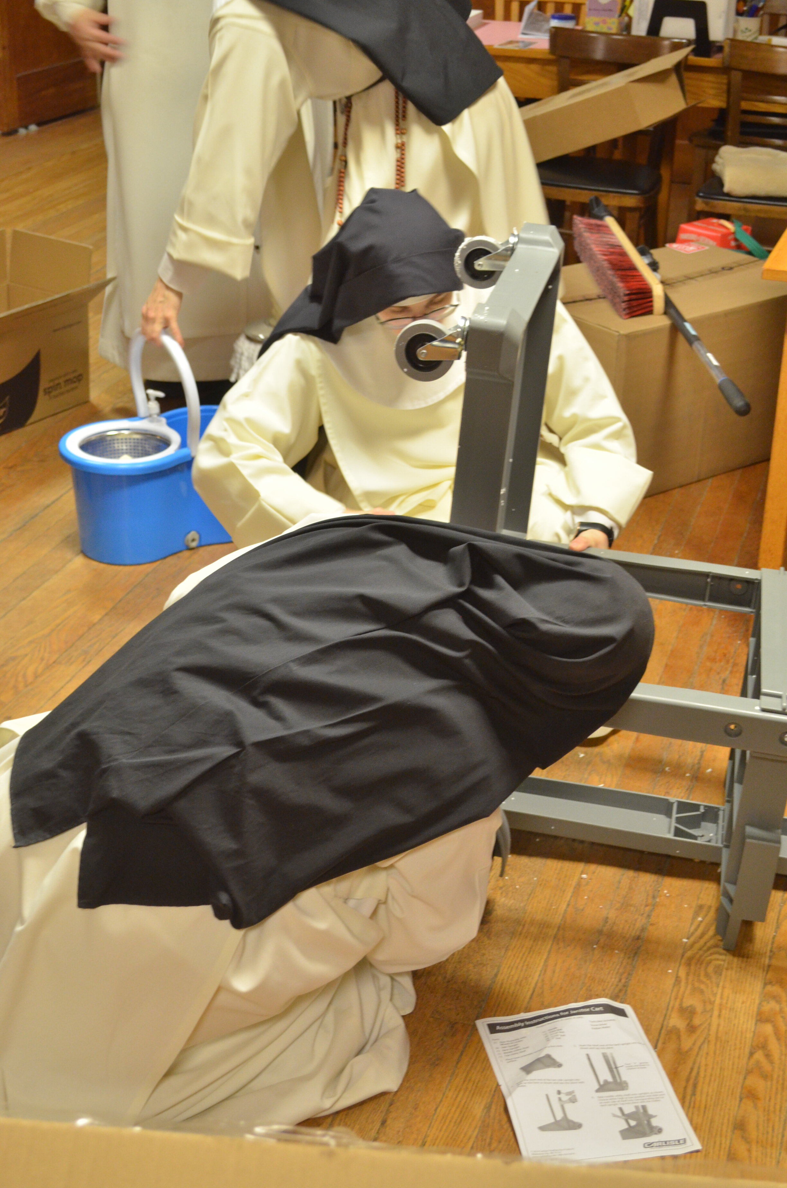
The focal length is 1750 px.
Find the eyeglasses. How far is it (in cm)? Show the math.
Position in the image: (414, 319)
Edge pixels: (379, 323), (456, 307)
Apparent size = √((456 − 379)² + (323 − 307)²) = 79 px
Real size ≈ 12.6 cm
Distance from the camera = focal length × real size / apparent size = 1750 × 12.6 / 79 = 279.1 cm
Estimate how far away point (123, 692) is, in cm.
227.3
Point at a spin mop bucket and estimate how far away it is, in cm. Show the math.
Position in the image: (143, 476)
Edge pixels: (131, 564), (162, 336)
Apparent size = √((162 − 131)² + (564 − 336)²) = 230 px
Real size ≈ 44.4 cm
Distance from the camera = focal length × real size / apparent size = 1750 × 44.4 / 230 = 337.8 cm
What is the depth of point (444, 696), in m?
2.299
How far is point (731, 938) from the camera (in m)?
2.632
